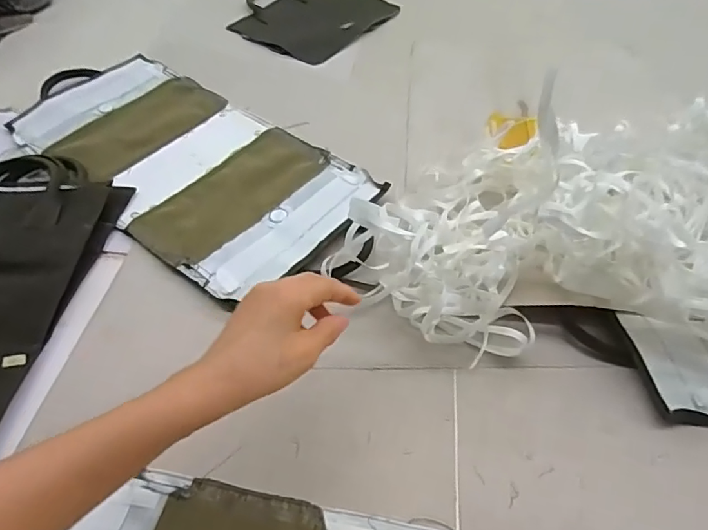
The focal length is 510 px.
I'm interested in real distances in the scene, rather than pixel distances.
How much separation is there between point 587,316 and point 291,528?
1.068 feet

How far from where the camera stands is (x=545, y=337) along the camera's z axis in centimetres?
48.9

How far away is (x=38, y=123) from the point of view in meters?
0.742

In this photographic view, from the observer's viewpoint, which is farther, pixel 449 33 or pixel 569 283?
pixel 449 33

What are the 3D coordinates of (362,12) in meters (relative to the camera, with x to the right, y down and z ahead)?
(0.016, -0.482, 0.958)

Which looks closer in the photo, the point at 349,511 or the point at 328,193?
the point at 349,511

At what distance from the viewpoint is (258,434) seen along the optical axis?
42.6 cm

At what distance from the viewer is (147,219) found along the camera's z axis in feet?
1.987

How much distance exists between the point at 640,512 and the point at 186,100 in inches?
29.53

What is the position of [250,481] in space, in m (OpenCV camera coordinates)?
(-0.082, 0.172, 0.410)

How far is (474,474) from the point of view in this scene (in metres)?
0.411

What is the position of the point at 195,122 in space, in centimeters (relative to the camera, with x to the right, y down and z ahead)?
(-23.0, -20.7, 73.7)

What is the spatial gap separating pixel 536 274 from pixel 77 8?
40.86 inches

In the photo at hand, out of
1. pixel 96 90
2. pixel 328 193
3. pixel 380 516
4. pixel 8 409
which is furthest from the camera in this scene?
pixel 96 90

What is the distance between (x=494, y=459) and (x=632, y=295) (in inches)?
7.27

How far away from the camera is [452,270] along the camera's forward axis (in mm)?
493

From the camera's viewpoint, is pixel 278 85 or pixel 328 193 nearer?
pixel 328 193

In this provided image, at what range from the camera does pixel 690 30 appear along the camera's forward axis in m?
0.892

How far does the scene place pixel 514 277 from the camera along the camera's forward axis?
0.505 metres

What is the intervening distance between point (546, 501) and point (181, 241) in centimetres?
43.6

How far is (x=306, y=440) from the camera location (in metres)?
0.428

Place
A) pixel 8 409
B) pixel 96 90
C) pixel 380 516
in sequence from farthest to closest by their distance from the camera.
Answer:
pixel 96 90 > pixel 8 409 > pixel 380 516

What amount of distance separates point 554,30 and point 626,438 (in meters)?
0.761
